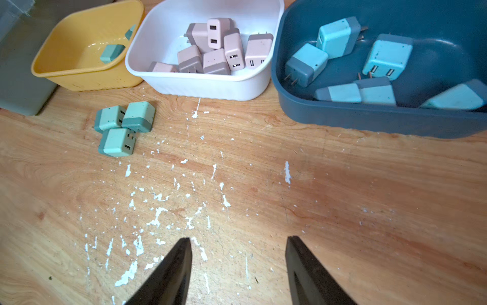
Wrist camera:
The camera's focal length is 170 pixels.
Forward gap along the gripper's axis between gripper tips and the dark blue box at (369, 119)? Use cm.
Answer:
It's 11.6cm.
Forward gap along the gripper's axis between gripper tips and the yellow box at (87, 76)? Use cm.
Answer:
It's 27.7cm.
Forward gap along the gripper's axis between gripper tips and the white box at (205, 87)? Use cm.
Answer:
It's 20.1cm.
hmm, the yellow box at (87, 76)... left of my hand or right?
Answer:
Going by the photo, left.
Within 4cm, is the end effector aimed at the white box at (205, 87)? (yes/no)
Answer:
No
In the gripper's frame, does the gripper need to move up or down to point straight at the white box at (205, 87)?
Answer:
In the gripper frame, pointing straight at the white box at (205, 87) requires the gripper to move up.
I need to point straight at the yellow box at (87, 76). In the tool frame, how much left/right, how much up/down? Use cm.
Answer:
It's 28.6cm left and 5.8cm up in the gripper's frame.
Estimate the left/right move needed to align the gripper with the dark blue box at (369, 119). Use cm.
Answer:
Approximately 14.0cm right.
